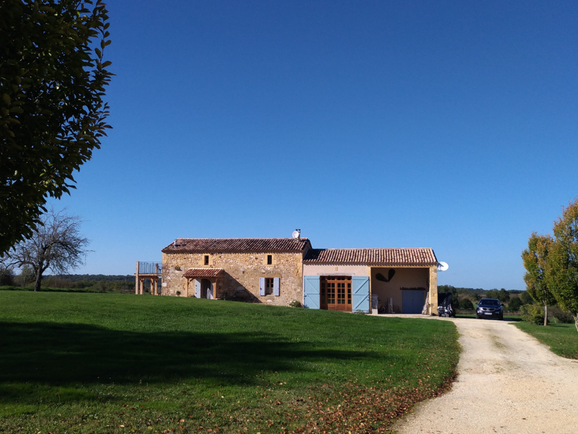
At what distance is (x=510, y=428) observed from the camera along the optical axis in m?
6.43

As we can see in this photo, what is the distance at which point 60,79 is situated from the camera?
338 cm

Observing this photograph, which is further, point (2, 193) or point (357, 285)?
point (357, 285)

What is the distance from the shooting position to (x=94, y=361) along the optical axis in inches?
340

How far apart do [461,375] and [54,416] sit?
27.2 ft

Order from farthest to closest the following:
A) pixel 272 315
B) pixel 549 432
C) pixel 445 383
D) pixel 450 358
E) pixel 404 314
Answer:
pixel 404 314 > pixel 272 315 > pixel 450 358 > pixel 445 383 > pixel 549 432

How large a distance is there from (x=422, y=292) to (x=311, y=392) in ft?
81.2

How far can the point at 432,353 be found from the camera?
1285 centimetres

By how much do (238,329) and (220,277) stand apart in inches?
697

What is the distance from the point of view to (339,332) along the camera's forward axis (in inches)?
614

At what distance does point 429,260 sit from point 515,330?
933 cm

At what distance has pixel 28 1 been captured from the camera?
3.20m

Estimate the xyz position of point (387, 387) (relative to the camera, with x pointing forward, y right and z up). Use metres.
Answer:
(8.54, 1.80, -3.11)

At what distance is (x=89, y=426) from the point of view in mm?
5400

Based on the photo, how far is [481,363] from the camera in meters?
12.0

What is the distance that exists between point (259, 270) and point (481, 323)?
46.5 ft

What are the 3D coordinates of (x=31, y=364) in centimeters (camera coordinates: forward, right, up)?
(797, -439, -252)

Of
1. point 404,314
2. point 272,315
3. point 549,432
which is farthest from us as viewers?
point 404,314

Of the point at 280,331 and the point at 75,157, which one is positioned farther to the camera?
the point at 280,331

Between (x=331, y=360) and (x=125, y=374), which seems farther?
(x=331, y=360)

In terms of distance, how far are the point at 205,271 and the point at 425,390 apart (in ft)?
79.7

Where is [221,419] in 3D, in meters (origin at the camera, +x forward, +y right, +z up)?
(6.04, -0.87, -2.61)

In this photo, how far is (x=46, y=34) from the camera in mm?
3182
